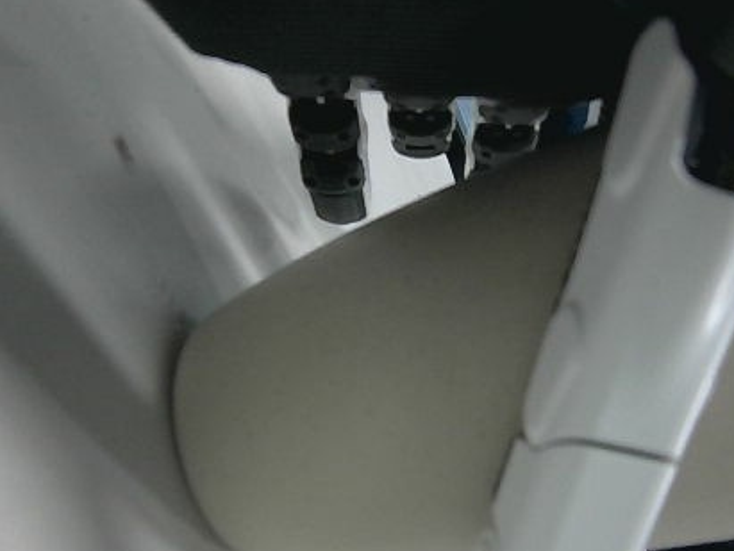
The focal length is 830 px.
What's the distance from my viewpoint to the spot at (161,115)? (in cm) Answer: The range from the camera to the spot at (161,115) is 19.5 cm.
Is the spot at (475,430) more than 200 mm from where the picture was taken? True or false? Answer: False
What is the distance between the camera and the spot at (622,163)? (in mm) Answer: Seen from the camera, the spot at (622,163) lies at a depth of 80 mm.
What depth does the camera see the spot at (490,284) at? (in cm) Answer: The distance between the lens and the spot at (490,284) is 11.3 cm.
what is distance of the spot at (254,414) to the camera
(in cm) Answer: The camera sees the spot at (254,414) at a depth of 13.2 cm.
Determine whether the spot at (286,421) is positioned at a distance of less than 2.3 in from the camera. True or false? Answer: False
